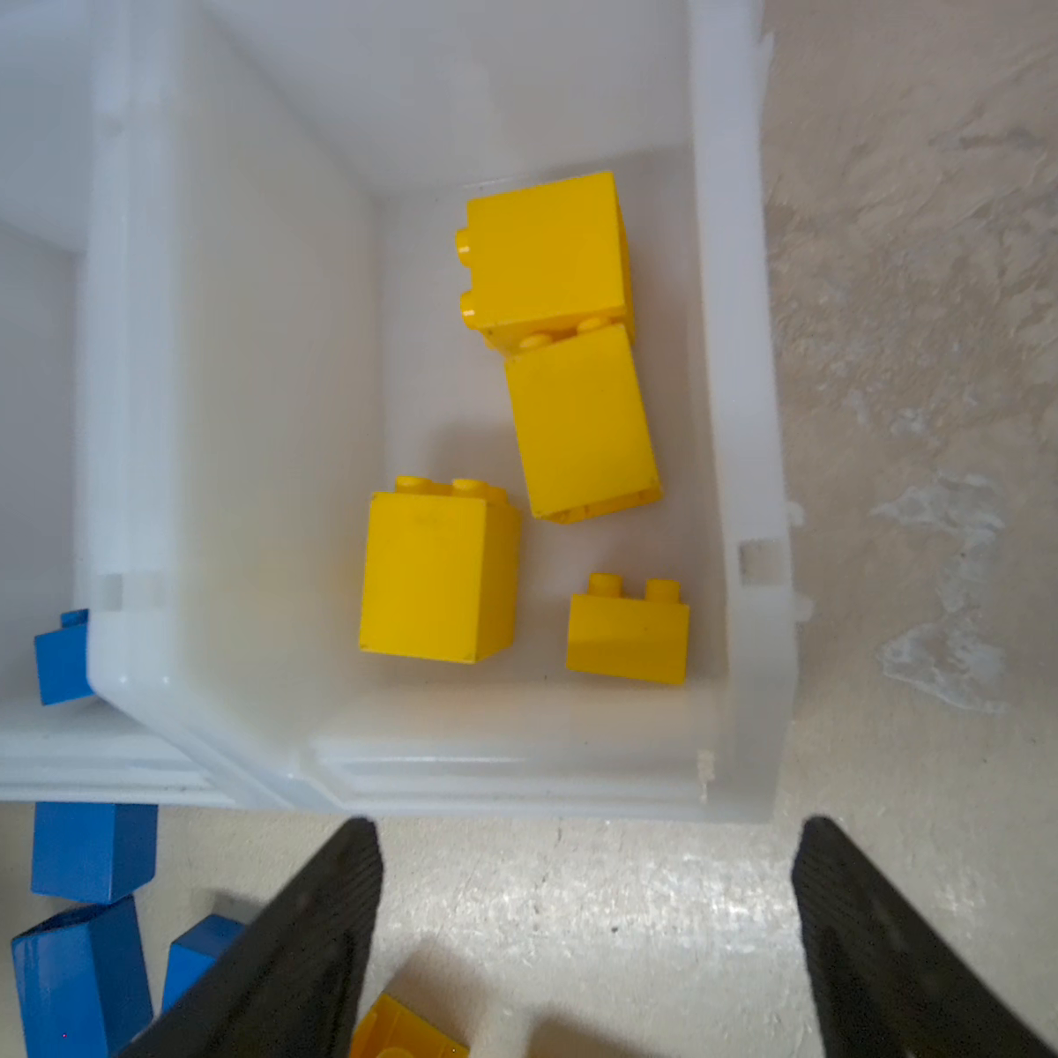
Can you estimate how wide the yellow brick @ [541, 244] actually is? 40 millimeters.
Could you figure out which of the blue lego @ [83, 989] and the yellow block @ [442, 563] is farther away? The blue lego.
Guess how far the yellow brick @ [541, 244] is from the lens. 148 millimeters.
